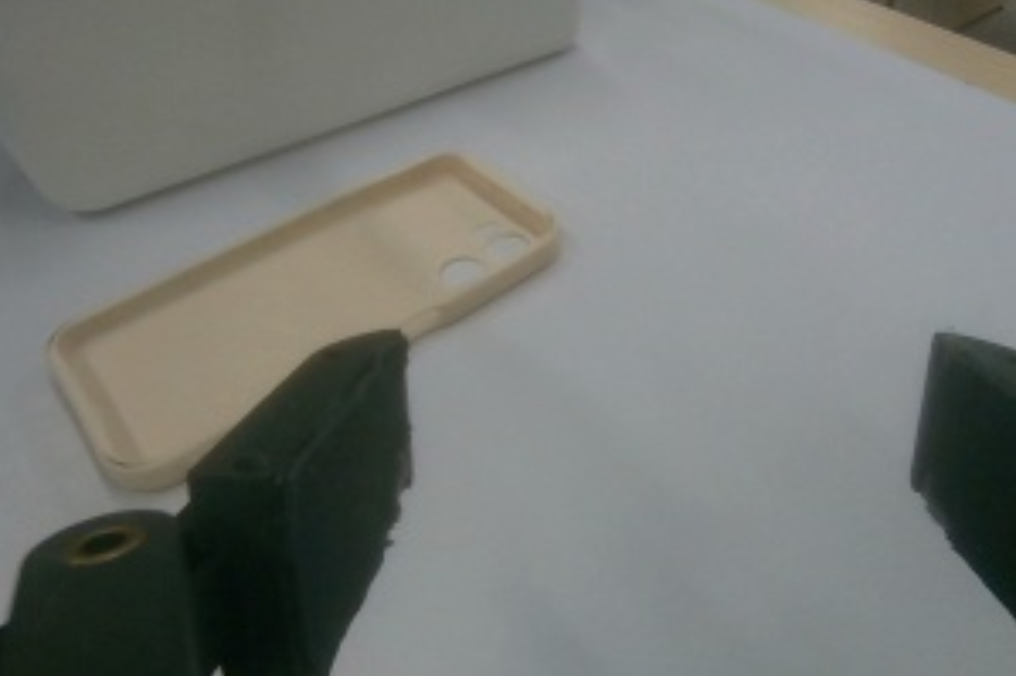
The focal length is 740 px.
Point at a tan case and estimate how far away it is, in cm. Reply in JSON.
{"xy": [409, 249], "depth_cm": 28.6}
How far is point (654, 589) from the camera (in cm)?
19.3
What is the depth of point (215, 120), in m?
0.305
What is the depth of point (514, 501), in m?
0.211
